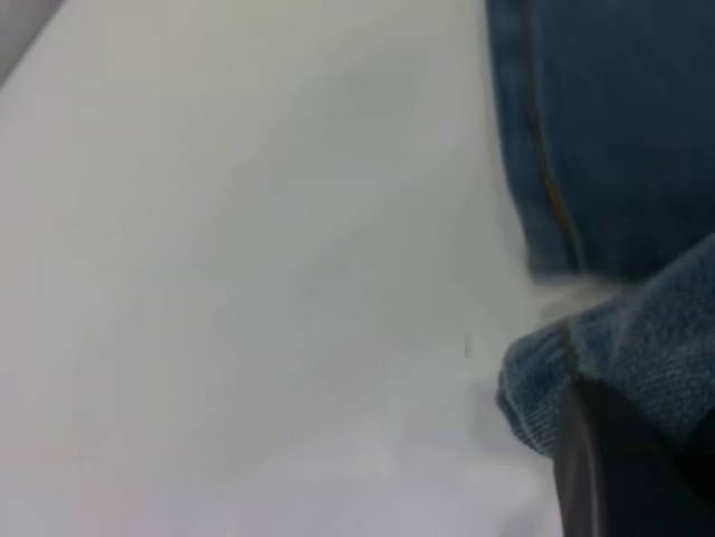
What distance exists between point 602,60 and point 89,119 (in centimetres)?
23.5

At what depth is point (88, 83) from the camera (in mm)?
335

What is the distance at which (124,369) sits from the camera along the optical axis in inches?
12.10

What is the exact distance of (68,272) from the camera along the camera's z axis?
32.8 centimetres

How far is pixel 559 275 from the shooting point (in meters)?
0.230

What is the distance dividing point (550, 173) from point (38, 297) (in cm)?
24.8

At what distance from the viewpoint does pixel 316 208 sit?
27.4cm

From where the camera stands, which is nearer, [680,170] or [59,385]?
[680,170]

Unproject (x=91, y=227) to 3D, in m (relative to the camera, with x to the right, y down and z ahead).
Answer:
(-0.129, -0.023, 0.325)

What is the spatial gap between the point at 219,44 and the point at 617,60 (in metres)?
0.170

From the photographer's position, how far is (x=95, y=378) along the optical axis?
1.030ft

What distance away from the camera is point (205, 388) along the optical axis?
28.8 centimetres

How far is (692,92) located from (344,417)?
0.162 meters

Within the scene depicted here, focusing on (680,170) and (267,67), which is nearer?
(680,170)

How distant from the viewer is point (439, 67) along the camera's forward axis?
25.8 centimetres

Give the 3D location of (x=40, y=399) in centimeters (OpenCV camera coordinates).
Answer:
(-15.4, 5.9, 32.7)

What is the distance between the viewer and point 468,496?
0.783ft

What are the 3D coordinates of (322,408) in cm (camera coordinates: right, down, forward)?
(-1.7, 5.1, 26.5)

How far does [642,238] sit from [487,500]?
0.101 m

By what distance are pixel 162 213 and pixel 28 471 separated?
5.51 inches

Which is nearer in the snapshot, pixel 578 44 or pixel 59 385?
pixel 578 44
